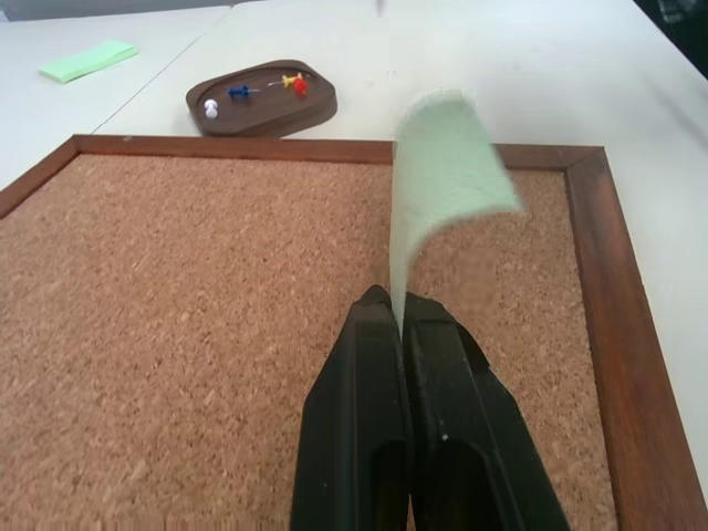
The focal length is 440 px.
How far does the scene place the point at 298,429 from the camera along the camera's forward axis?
117 mm

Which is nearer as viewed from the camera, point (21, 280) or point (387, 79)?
point (21, 280)

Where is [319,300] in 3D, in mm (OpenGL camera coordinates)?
(-12, -11, -149)

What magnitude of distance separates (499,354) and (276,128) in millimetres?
189

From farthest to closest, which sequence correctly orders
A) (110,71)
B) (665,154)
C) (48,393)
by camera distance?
(110,71)
(665,154)
(48,393)

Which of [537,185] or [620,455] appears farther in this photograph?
[537,185]

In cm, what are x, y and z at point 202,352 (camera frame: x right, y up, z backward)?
(-4.8, -2.7, -13.8)

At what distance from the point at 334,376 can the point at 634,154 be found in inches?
8.46

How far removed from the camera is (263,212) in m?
0.187

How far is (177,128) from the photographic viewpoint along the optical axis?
0.921ft

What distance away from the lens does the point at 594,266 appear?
145 millimetres

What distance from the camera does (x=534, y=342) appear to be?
0.422 feet

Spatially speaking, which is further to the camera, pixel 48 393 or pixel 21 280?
pixel 21 280

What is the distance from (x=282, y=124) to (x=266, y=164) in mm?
52

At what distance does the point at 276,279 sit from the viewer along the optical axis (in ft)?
0.517

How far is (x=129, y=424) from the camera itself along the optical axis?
12.3cm

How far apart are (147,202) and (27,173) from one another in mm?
87

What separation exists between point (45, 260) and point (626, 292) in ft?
0.724

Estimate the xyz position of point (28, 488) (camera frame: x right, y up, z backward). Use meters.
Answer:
(-0.086, -0.058, -0.113)

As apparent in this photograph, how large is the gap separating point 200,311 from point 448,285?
8.6 cm

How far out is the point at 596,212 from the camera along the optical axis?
162 millimetres

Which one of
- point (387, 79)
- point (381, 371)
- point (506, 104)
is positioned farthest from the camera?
point (387, 79)

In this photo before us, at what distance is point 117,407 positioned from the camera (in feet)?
0.418
